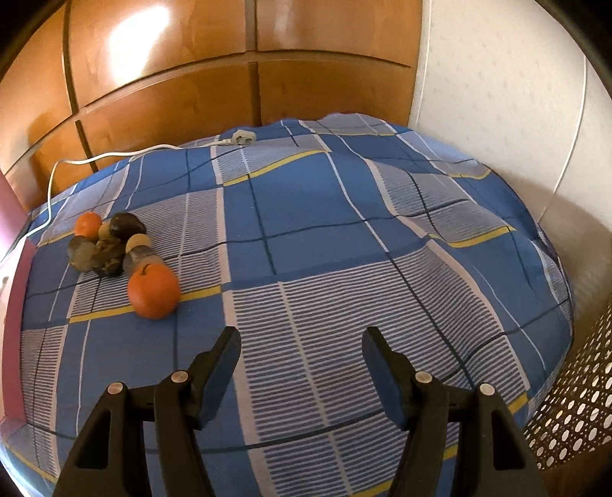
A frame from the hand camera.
Looking at this photo, what's the depth of the surface at (x=373, y=355), in meters? Digits only. 0.094
Estimate the camera's range to the surface at (x=437, y=212). (in meters) Digits only. 0.216
In terms of depth, which comes first from the camera: the surface at (x=261, y=109) or the surface at (x=414, y=285)? surface at (x=414, y=285)
Find the distance between the surface at (x=389, y=356) and the camera. (in meters) Digits only. 0.084
Of the surface at (x=193, y=120) and the surface at (x=143, y=211), is the latter farther from the camera? Answer yes or no. No.
